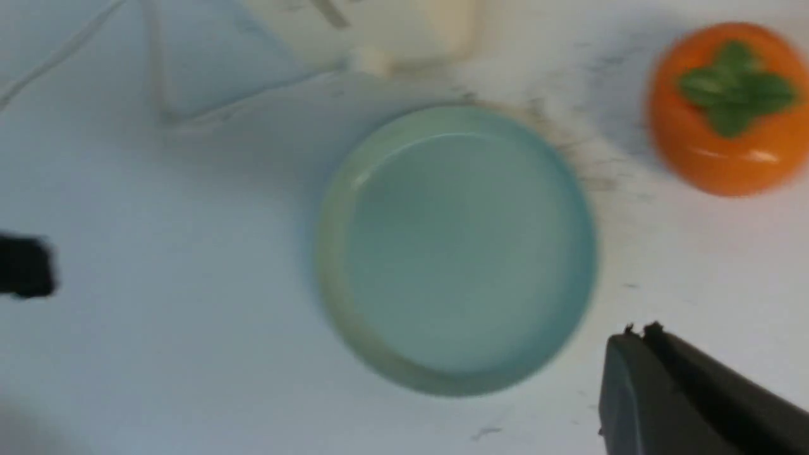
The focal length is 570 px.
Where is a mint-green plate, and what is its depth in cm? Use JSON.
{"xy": [456, 237], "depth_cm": 37.8}
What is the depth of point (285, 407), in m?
0.390
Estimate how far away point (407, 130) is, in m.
0.407
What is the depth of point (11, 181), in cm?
56.4
